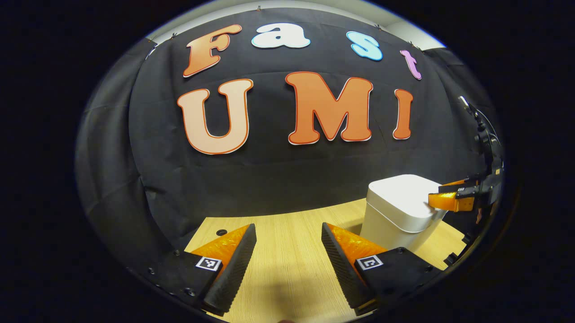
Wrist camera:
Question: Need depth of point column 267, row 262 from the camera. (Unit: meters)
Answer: Around 0.418 meters

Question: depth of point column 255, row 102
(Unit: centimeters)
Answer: Around 45.9 centimeters

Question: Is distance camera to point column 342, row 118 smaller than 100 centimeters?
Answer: Yep

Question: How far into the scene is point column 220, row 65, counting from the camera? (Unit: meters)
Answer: Around 0.382 meters

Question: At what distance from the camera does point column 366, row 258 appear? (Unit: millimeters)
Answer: Around 62 millimeters

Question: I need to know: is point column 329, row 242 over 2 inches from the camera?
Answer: Yep

